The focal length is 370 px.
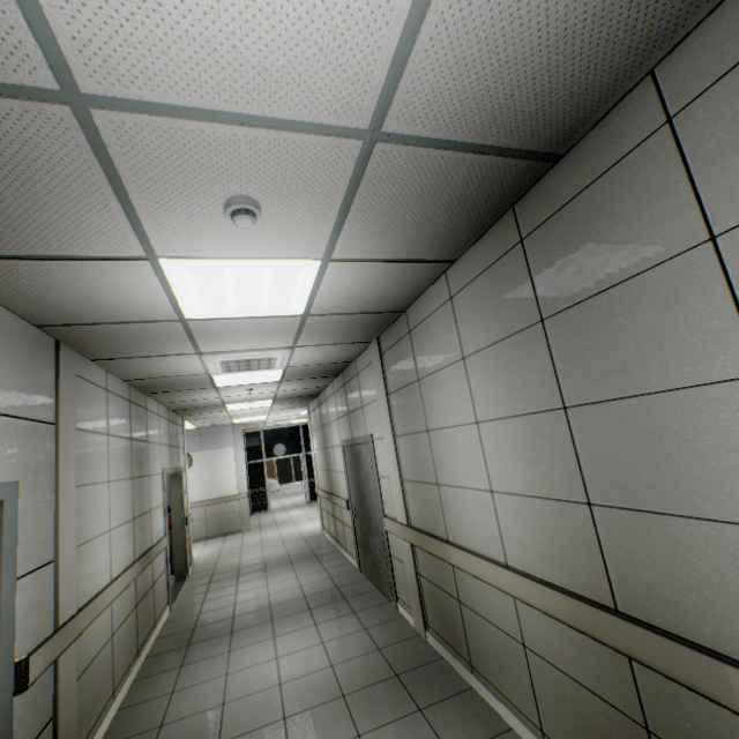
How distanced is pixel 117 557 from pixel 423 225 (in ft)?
14.6

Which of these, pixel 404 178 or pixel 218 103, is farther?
pixel 404 178

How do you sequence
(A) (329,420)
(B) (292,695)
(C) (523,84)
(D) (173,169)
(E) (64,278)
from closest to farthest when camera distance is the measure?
1. (C) (523,84)
2. (D) (173,169)
3. (E) (64,278)
4. (B) (292,695)
5. (A) (329,420)

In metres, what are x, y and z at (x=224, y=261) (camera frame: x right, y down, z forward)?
(-0.88, -0.66, 2.25)

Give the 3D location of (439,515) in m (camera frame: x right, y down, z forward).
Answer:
(0.64, 1.34, 3.39)

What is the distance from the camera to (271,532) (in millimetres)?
10508

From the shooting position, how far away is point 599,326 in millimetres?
1715

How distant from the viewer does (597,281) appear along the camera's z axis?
171 cm

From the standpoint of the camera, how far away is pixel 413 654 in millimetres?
3631

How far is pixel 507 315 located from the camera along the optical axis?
7.54 feet

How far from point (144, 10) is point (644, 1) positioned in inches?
58.1

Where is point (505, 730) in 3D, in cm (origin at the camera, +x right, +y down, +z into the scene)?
(94, 251, 257)

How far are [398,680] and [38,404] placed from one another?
12.2 feet

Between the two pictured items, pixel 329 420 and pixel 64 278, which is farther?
pixel 329 420

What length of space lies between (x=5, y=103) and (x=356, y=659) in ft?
15.2

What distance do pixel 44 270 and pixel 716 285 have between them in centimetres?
312

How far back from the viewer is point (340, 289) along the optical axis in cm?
291

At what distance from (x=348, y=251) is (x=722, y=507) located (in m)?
2.14

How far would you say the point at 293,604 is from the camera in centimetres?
528

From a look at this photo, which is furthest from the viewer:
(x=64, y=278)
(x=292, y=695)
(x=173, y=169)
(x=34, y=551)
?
(x=292, y=695)

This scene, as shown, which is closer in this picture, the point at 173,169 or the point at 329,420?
the point at 173,169

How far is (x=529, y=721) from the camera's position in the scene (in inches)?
96.0

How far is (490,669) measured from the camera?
282 cm
